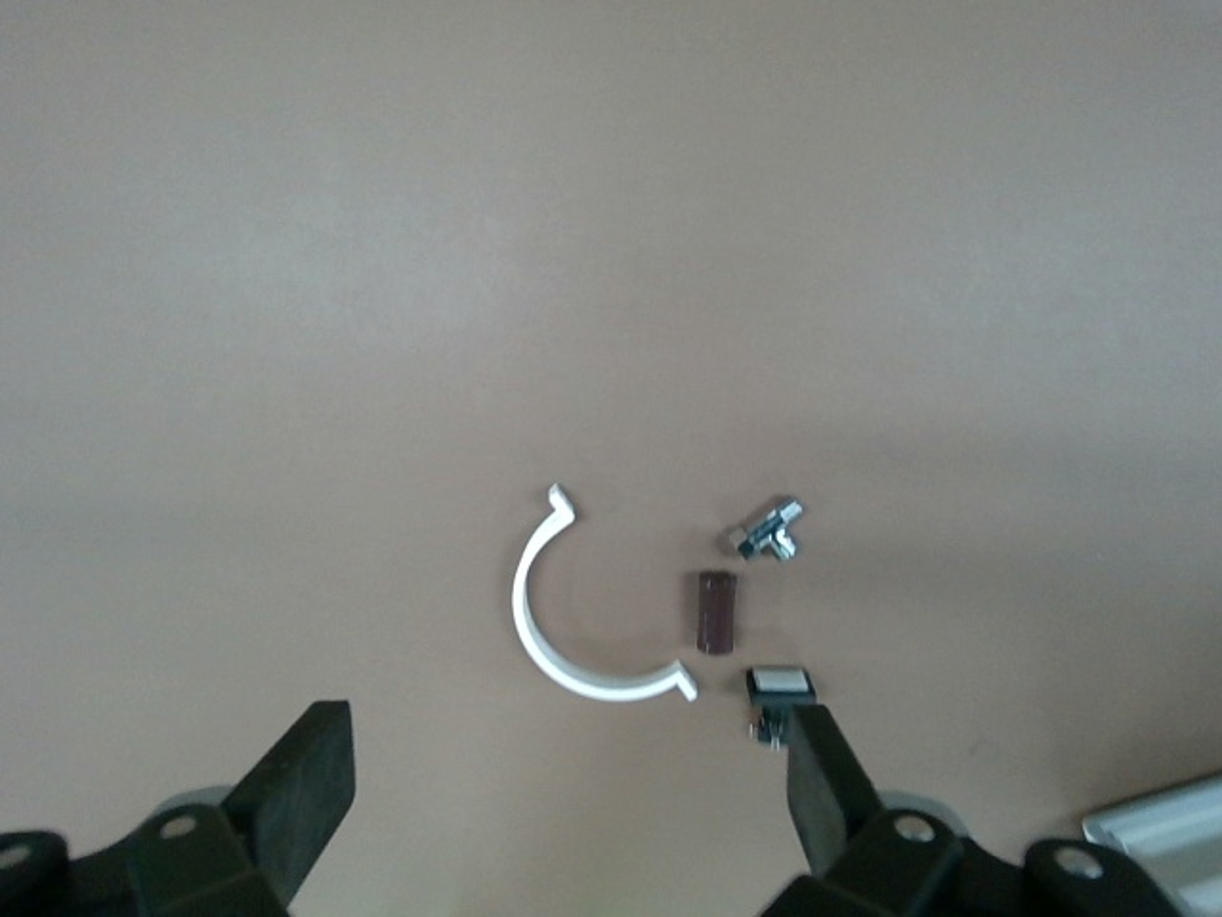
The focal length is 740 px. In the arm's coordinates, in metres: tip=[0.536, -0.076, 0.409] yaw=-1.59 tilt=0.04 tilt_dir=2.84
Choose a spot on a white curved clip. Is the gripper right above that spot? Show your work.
White curved clip: pixel (617, 688)
Where the gripper would land: (609, 480)
Gap right in the picture ≈ 0.001 m
Gap up in the picture ≈ -0.168 m
Picture right, in the arm's axes = (cos(yaw), sin(yaw)) = (cos(-1.59), sin(-1.59)) = (-0.019, -1.000)
Picture up, in the arm's axes = (-sin(yaw), cos(yaw)) = (1.000, -0.019)
Move = gap right × picture right + gap up × picture up = 0.001 × (-0.019, -1.000) + (-0.168) × (1.000, -0.019) = (-0.168, 0.002) m
New position = tip + move = (0.536, -0.076) + (-0.168, 0.002) = (0.368, -0.074) m
Distance to move = √((-0.168)² + 0.002²) = 0.168 m
Lined up (within 0.02 m)? 0.168 ≥ 0.02, so no
